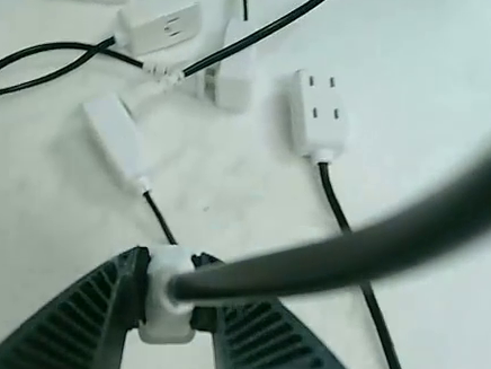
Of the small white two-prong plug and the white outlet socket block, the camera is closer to the small white two-prong plug.
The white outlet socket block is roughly 3 cm across.
